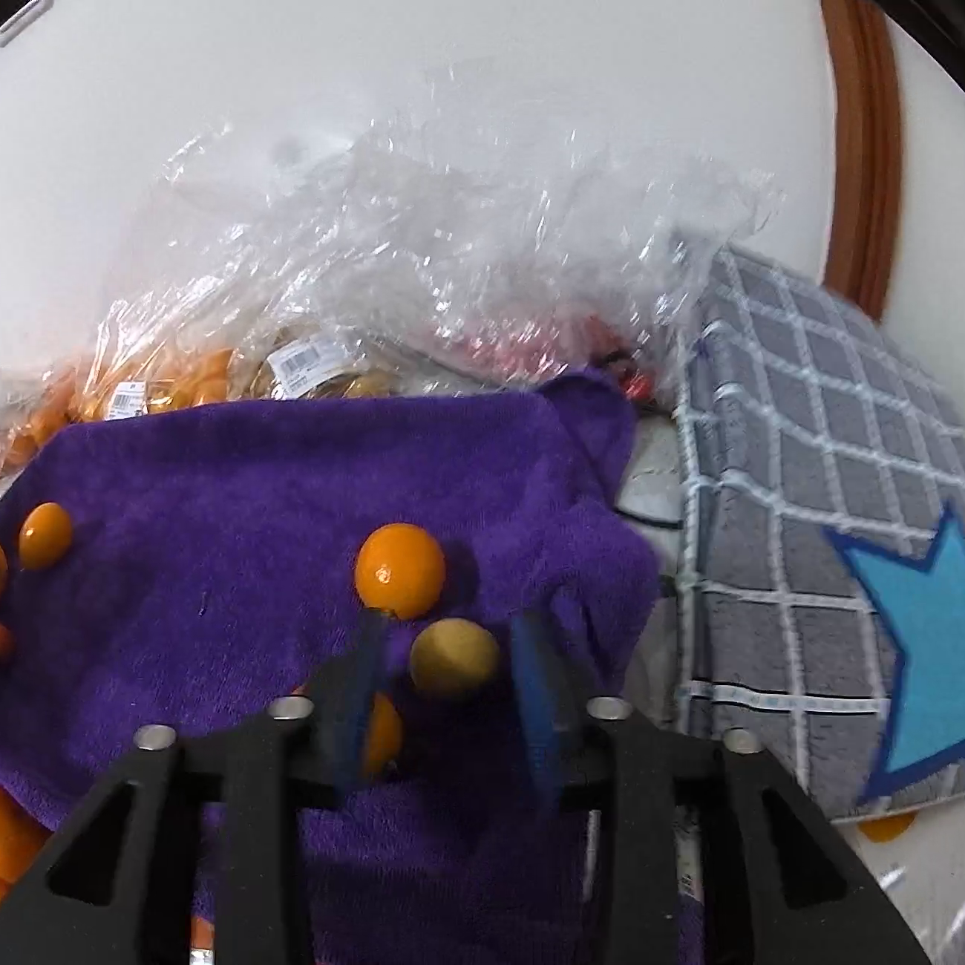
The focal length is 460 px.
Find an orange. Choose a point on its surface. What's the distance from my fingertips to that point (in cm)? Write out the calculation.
Where the fingertips would meet: pixel (451, 630), depth ≈ 12.9 cm
Orange: pixel (399, 568), depth ≈ 14.6 cm
Forward = object depth − fingertip depth = 14.6 − 12.9 = 1.7 cm
Right of the fingertips ≈ -1.6 cm
Down from the fingertips ≈ -1.6 cm
Distance = √(forward² + right² + down²) = √(1.7² + (-1.6)² + (-1.6)²) = 2.8 cm
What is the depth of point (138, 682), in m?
0.141
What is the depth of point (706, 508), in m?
0.155
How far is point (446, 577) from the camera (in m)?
0.167
